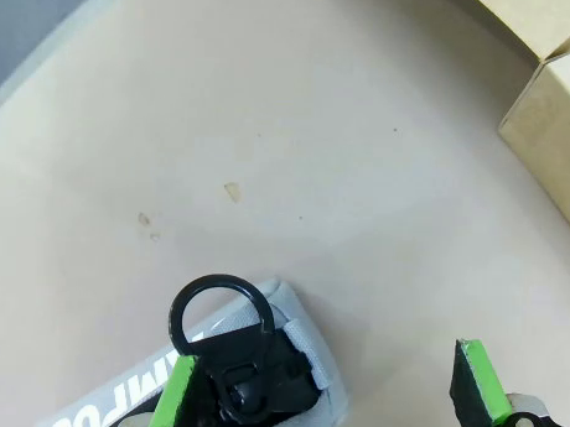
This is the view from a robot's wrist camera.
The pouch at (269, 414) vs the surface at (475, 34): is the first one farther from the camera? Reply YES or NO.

NO

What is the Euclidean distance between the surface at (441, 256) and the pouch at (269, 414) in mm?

130

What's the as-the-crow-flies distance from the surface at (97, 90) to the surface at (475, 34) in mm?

261

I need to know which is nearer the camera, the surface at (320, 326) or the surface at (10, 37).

surface at (320, 326)

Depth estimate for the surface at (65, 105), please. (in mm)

304

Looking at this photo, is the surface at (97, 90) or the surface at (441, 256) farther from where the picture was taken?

surface at (97, 90)

